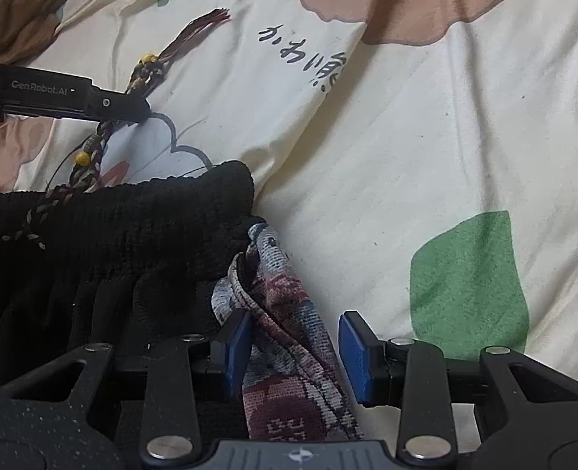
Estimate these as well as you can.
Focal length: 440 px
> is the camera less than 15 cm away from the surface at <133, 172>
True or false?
false
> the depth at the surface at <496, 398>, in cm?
about 7.3 cm
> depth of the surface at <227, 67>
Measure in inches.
about 10.9 in
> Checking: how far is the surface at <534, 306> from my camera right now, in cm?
about 15.4 cm
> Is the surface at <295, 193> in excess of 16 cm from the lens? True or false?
true
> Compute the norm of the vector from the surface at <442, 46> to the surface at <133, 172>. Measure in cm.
about 20.3 cm
